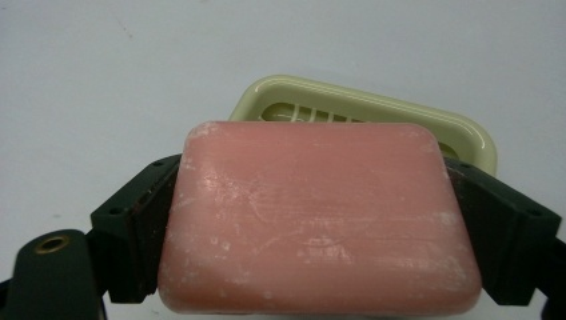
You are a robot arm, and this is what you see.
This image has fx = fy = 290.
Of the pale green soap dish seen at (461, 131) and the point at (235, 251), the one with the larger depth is the pale green soap dish seen at (461, 131).
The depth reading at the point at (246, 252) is 6 cm.
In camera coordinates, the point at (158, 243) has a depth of 7 cm.
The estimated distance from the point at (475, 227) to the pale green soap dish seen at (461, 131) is 7 cm.
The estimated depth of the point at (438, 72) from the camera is 19 cm.
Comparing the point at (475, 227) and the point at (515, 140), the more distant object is the point at (515, 140).
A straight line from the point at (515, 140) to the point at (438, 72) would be 6 cm long.
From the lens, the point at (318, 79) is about 20 cm away.
